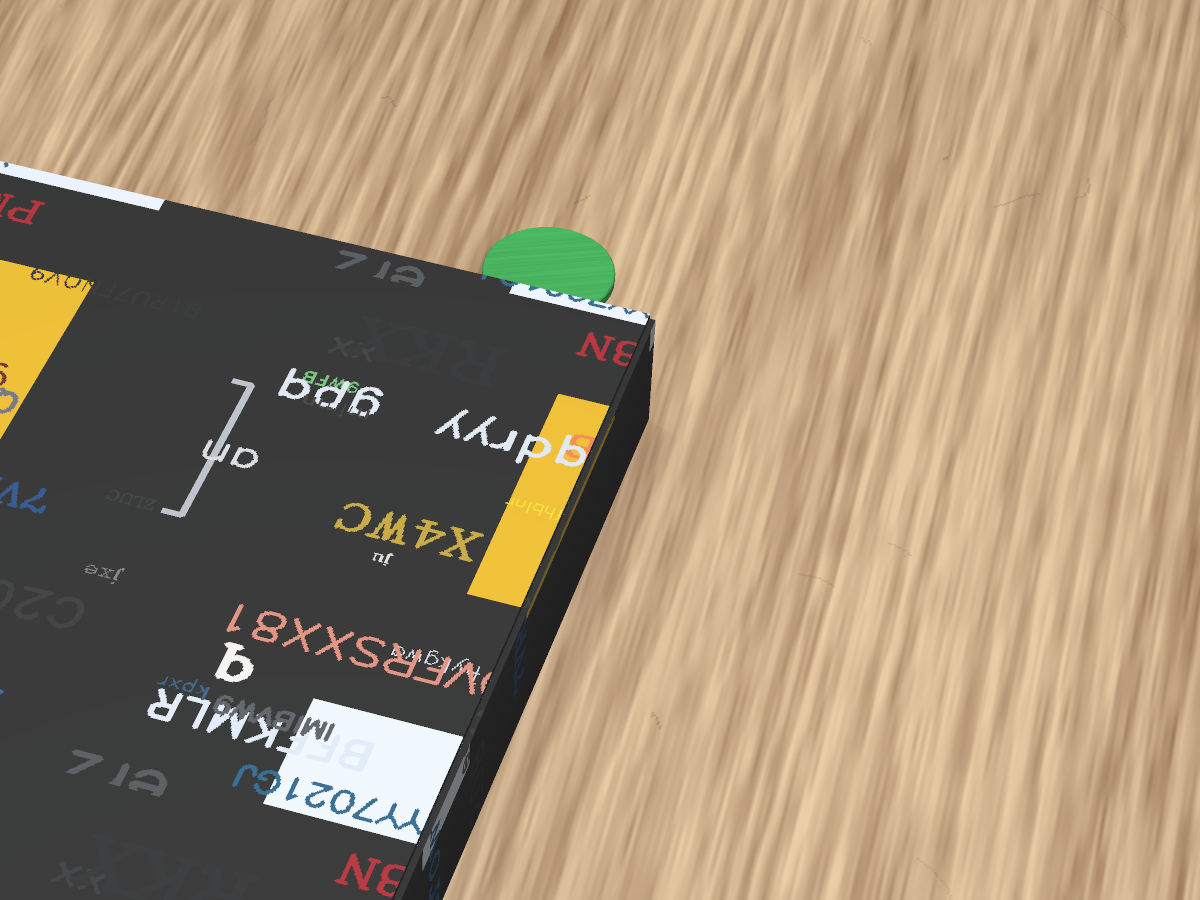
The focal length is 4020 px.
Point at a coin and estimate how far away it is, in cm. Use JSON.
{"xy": [553, 262], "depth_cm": 68.3}
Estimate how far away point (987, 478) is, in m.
0.653
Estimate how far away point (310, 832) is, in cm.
56.3
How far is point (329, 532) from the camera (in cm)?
60.5
